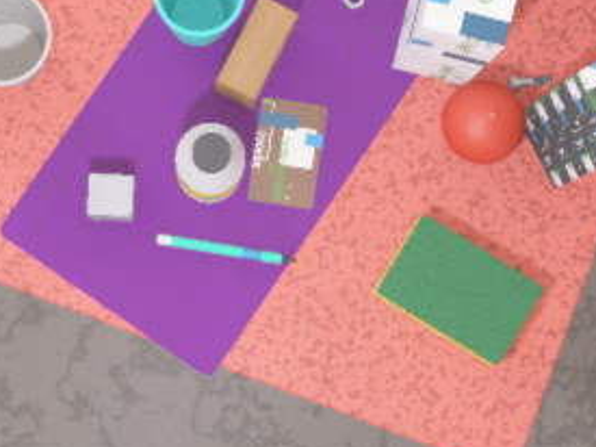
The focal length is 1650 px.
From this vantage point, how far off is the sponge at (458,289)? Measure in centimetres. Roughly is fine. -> 133 centimetres.
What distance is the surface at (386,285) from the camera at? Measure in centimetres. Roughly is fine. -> 133 centimetres.
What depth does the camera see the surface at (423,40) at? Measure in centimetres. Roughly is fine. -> 125 centimetres.
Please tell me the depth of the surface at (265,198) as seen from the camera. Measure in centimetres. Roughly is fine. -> 136 centimetres.
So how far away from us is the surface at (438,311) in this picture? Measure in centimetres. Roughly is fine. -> 133 centimetres.
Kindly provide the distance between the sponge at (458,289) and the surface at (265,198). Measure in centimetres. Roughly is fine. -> 17 centimetres.
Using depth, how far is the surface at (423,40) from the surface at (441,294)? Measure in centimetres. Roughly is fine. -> 21 centimetres.
